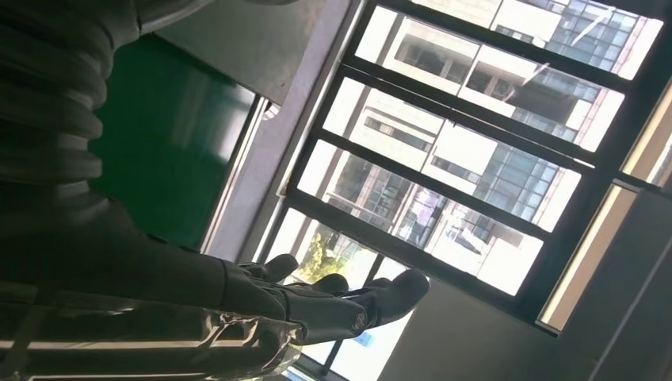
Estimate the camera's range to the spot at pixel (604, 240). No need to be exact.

I'd say 204 centimetres.

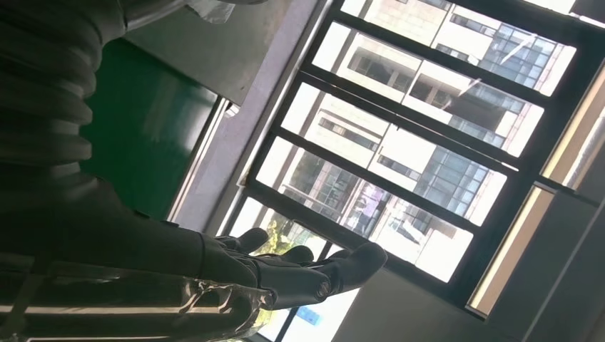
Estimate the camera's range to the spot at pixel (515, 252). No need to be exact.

I'd say 209 centimetres.

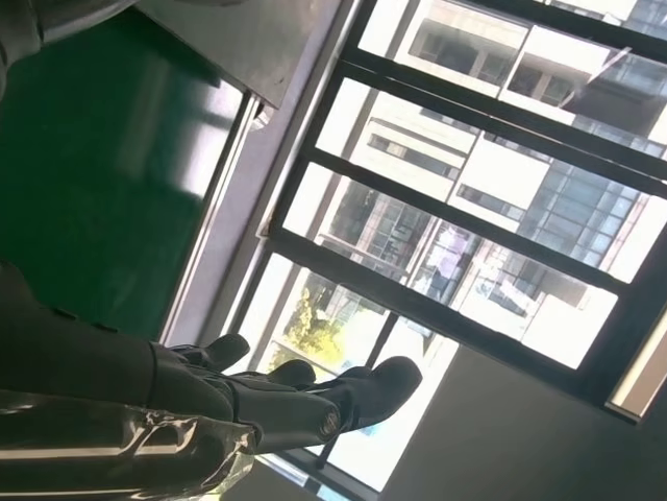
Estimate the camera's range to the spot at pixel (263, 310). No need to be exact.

I'd say 263 centimetres.

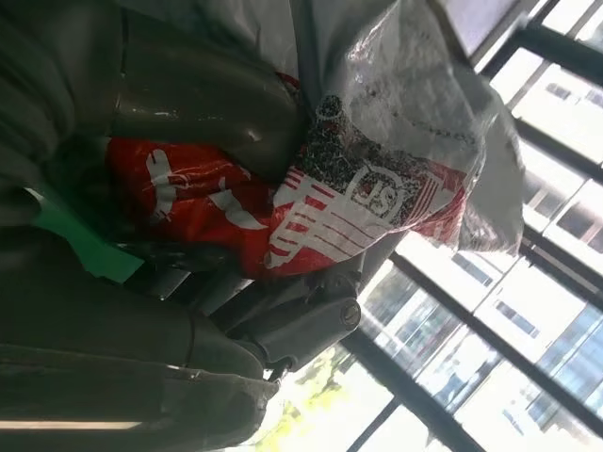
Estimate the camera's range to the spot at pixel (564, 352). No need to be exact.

I'd say 193 centimetres.

